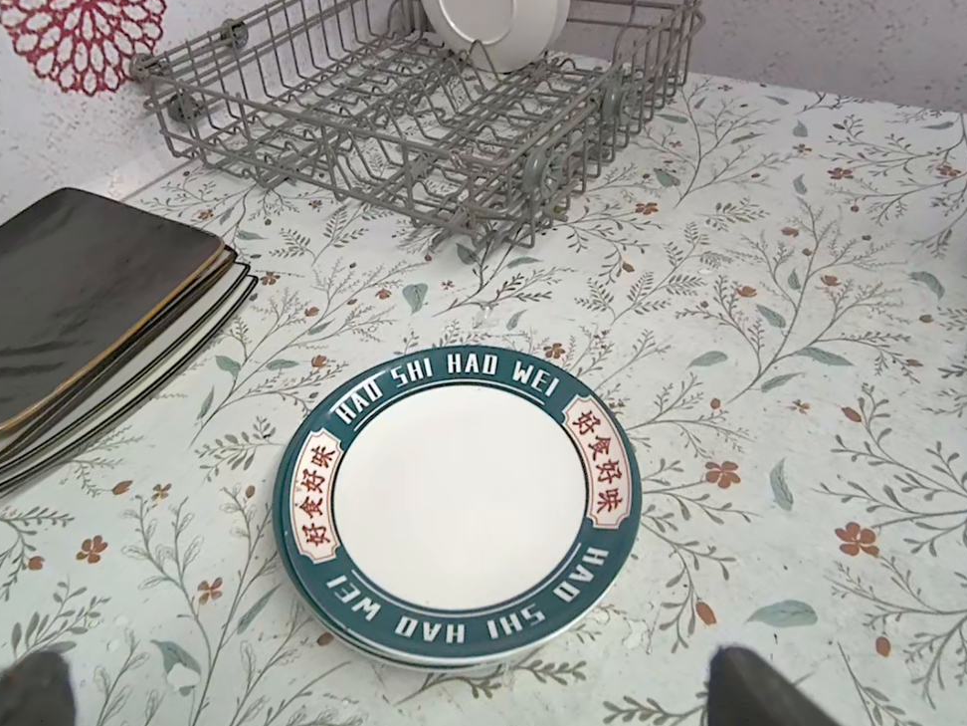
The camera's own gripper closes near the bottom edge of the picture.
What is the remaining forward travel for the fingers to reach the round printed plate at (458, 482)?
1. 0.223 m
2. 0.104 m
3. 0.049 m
1. 0.223 m

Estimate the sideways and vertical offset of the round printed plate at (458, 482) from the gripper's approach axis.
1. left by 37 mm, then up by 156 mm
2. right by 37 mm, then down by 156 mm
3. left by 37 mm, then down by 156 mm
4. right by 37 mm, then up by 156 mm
2. right by 37 mm, then down by 156 mm

